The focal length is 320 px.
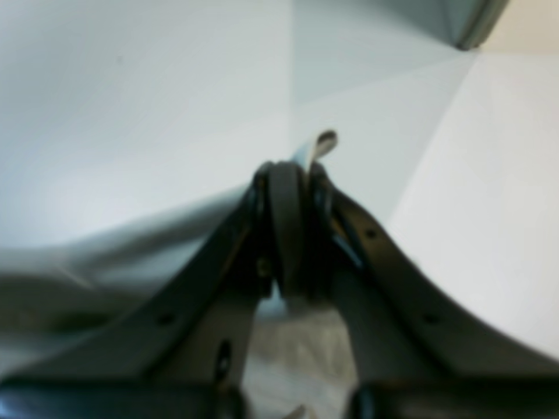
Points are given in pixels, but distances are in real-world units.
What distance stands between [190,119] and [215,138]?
0.031 meters

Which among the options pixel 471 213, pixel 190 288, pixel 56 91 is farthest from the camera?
pixel 56 91

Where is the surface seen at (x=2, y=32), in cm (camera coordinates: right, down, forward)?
(-28.4, -18.2, 34.3)

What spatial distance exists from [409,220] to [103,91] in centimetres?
29.1

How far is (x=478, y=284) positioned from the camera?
0.701 ft

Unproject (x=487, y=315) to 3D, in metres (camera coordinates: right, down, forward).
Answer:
(0.140, 0.071, 0.205)

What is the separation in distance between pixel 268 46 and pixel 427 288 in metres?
0.309

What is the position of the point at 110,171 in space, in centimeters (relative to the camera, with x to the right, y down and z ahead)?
(-13.7, -3.1, 27.0)

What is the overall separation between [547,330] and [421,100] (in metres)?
0.202

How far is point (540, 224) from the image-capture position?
8.96 inches

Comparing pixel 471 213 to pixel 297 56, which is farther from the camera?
pixel 297 56

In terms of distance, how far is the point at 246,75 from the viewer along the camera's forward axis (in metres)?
0.301

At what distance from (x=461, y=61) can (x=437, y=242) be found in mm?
187

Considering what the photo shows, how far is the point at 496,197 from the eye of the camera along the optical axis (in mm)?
238

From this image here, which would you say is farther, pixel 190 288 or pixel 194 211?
pixel 194 211

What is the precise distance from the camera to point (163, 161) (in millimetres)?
270

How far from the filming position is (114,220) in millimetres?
253

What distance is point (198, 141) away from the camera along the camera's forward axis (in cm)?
27.6

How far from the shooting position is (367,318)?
7.2cm

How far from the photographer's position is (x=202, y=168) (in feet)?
0.871

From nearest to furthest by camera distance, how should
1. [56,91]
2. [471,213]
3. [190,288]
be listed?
[190,288] < [471,213] < [56,91]

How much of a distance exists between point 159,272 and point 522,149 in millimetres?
302
